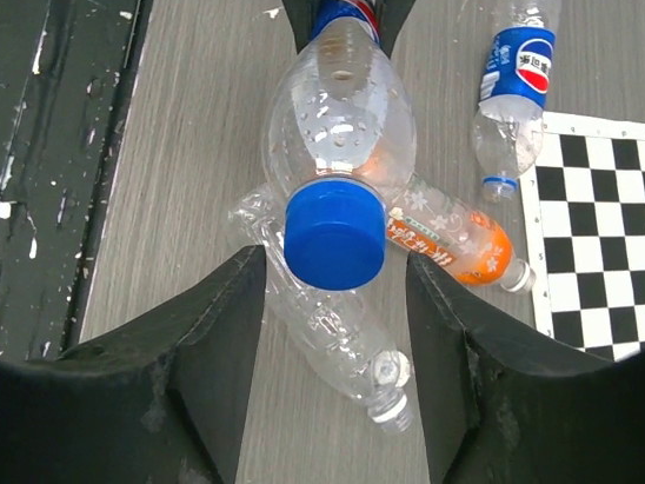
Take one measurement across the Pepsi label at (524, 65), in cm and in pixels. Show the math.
True size ≈ 5.7 cm
Endpoints: (489, 60), (549, 69)
Apparent size = sqrt((549 - 489)^2 + (69 - 60)^2) = 61 px
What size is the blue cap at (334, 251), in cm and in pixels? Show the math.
True size ≈ 3.4 cm
Endpoints: (334, 180), (334, 290)
Apparent size = 290 - 180 = 110 px
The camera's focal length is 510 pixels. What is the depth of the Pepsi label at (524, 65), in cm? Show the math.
Distance from the camera = focal length * true size / apparent size = 510 * 5.7 / 61 = 47.7 cm
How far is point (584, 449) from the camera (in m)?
0.045
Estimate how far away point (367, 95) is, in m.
0.179
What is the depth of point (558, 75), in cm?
55.8
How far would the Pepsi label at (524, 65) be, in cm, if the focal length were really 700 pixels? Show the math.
Distance from the camera = focal length * true size / apparent size = 700 * 5.7 / 61 = 65.4 cm
